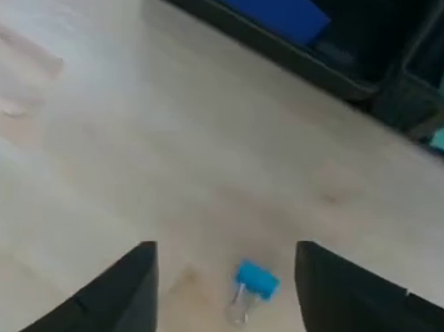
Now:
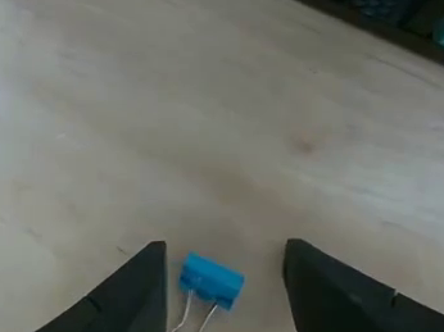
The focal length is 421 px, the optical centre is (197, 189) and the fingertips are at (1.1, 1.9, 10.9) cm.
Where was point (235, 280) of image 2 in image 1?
[272, 281]
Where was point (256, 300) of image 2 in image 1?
[285, 298]
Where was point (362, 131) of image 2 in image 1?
[372, 194]
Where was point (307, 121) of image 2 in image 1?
[335, 184]
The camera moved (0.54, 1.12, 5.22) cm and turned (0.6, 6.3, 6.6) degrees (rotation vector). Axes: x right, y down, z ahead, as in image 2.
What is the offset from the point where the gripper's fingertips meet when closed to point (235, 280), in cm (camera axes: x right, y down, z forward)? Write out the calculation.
Same point in image 1: (272, 281)
Lens distortion: small
Without the rotation = (272, 281) rotated by (-0.6, -6.3, -6.6) degrees = (235, 278)
Parallax in y = 278 - 280 = -2 px, too small to triangulate
Depth by eye ≈ 9.8 cm
Right of the camera = (x - centre x) * depth / focal length = (235 - 197) * 9.8 / 421 = 0.9 cm
Down from the camera = (y - centre y) * depth / focal length = (280 - 189) * 9.8 / 421 = 2.1 cm
Offset = (right, down, depth) - fingertips = (0.9, 2.1, 9.8) - (1.1, 1.9, 10.9) = (-0.2, 0.2, -1.1) cm
Between the fingers? yes
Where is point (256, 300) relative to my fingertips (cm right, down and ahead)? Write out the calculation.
Same point in image 1: (285, 298)
Lens distortion: small
Without the rotation = (285, 298) rotated by (-0.6, -6.3, -6.6) degrees = (250, 293)
Parallax in y = 293 - 300 = -7 px, too small to triangulate
Depth by eye ≈ 10.2 cm
Right of the camera = (x - centre x) * depth / focal length = (256 - 197) * 10.2 / 421 = 1.4 cm
Down from the camera = (y - centre y) * depth / focal length = (300 - 189) * 10.2 / 421 = 2.7 cm
Offset = (right, down, depth) - fingertips = (1.4, 2.7, 10.2) - (1.1, 1.9, 10.9) = (0.3, 0.8, -0.7) cm
Between the fingers? yes
